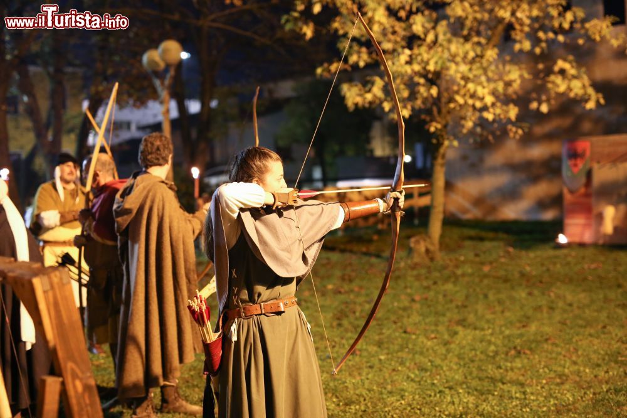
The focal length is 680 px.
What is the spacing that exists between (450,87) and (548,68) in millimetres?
6502

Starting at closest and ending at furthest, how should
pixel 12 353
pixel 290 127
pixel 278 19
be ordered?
pixel 12 353 < pixel 278 19 < pixel 290 127

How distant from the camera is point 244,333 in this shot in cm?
287

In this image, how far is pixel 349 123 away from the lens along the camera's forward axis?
24094 mm

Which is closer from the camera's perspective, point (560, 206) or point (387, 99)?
point (387, 99)

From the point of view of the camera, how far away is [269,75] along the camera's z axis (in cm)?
2384

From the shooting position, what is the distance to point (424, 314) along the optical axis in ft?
24.8

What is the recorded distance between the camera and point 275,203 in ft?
8.90

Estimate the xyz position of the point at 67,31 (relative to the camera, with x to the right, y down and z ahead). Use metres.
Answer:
(-6.42, -4.64, 17.62)

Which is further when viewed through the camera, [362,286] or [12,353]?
[362,286]

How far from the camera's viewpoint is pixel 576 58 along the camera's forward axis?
1564 centimetres

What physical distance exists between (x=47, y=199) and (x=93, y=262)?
4.27 feet

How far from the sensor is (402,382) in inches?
204

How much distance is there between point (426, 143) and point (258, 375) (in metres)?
21.2

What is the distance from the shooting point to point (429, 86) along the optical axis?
9984 mm

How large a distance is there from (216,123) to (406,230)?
29.8ft

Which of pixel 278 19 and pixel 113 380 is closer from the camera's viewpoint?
pixel 113 380

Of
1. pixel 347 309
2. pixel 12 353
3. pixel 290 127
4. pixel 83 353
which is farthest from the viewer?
pixel 290 127

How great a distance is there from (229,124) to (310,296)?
49.1 feet

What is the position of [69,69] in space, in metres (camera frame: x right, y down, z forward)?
(-11.51, -6.59, 31.92)

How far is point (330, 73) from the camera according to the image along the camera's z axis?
11.3 metres

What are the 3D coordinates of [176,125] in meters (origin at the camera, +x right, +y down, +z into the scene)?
(-6.35, -3.85, 31.34)

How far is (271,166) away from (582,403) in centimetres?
302
